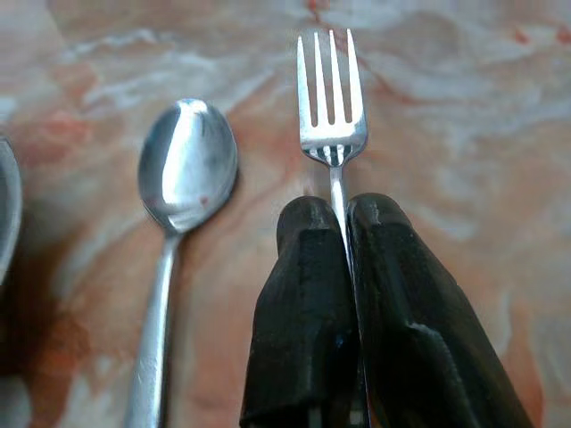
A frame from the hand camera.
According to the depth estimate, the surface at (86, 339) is 114 mm from the camera.
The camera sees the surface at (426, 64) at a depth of 194 mm.
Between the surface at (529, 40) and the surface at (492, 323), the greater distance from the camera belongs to the surface at (529, 40).
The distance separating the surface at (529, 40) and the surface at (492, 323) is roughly 175 mm.
